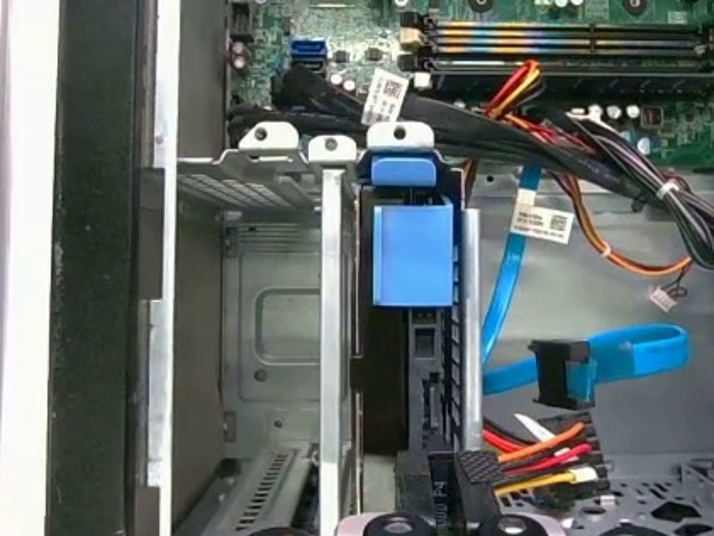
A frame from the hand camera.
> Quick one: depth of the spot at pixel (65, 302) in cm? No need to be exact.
around 16 centimetres
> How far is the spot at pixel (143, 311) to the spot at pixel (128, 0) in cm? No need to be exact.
around 7 centimetres
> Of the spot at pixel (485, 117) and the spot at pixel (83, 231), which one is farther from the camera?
the spot at pixel (485, 117)
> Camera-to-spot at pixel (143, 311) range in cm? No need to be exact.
around 16 centimetres
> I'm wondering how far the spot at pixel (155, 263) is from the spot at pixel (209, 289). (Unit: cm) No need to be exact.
around 14 centimetres
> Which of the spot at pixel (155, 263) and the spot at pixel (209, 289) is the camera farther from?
the spot at pixel (209, 289)
